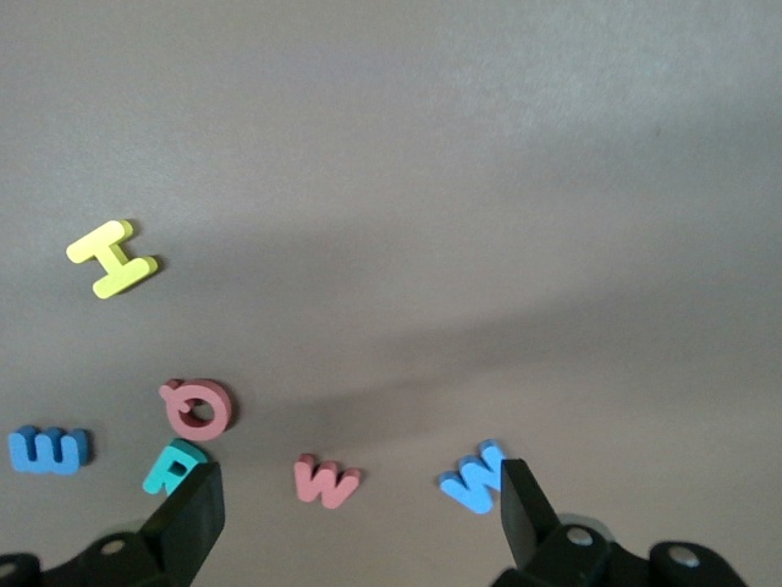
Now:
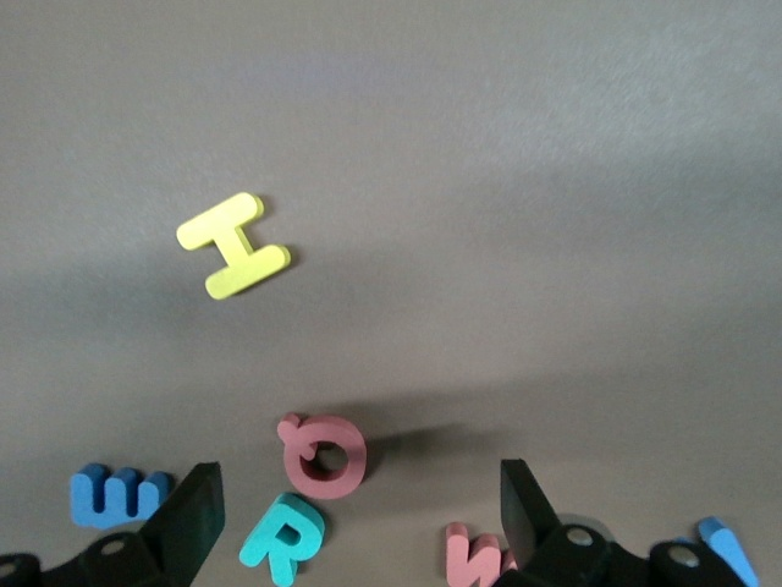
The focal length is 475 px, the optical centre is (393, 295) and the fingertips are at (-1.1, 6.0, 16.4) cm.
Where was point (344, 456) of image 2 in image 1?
[212, 409]
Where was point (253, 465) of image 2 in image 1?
[150, 418]
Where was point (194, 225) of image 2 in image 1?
[79, 245]
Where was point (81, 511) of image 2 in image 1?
[19, 461]
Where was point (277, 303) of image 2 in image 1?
[154, 298]
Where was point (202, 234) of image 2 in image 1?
[85, 251]
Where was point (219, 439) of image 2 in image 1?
[121, 400]
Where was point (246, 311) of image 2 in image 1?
[129, 305]
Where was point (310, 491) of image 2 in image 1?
[188, 435]
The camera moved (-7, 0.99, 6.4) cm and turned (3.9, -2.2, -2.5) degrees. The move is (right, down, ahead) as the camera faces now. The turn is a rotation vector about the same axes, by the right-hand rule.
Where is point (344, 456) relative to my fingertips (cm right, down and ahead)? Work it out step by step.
In image 1: (212, 409)
Lens distortion: small
With the camera's turn undone = (212, 409) rotated by (-3.9, 2.2, 2.5) degrees = (224, 434)
Disparity in x = 224 − 344 = -120 px
Pixels from centre = 224 − 393 = -169 px
Depth = (focal length × move right − pixels from centre × move ahead) ÷ disparity = (475 × (-7) − (-169) × 6.4) ÷ (-120) = (-3325 − (-1081.6)) ÷ (-120) = -2243.4 ÷ (-120) = 18.7 cm
Right of the camera = (x − centre x) × depth ÷ focal length = (344 − 393) × 18.7 ÷ 475 = -1.9 cm
Down from the camera = (y − centre y) × depth ÷ focal length = (456 − 295) × 18.7 ÷ 475 = 6.3 cm
Offset = (right, down, depth) − fingertips = (-1.9, 6.3, 18.7) − (-1.1, 6.0, 16.4) = (-0.8, 0.3, 2.3) cm
Between the fingers? no
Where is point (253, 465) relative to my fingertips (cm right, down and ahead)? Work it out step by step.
In image 1: (150, 418)
Lens distortion: small
With the camera's turn undone = (150, 418) rotated by (-3.9, 2.2, 2.5) degrees = (162, 440)
Disparity in x = 162 − 253 = -91 px
Pixels from centre = 162 − 393 = -231 px
Depth = (focal length × move right − pixels from centre × move ahead) ÷ disparity = (475 × (-7) − (-231) × 6.4) ÷ (-91) = (-3325 − (-1478.4)) ÷ (-91) = -1846.6 ÷ (-91) = 20.3 cm
Right of the camera = (x − centre x) × depth ÷ focal length = (253 − 393) × 20.3 ÷ 475 = -6.0 cm
Down from the camera = (y − centre y) × depth ÷ focal length = (465 − 295) × 20.3 ÷ 475 = 7.3 cm
Offset = (right, down, depth) − fingertips = (-6.0, 7.3, 20.3) − (-1.1, 6.0, 16.4) = (-4.9, 1.3, 3.9) cm
Between the fingers? no
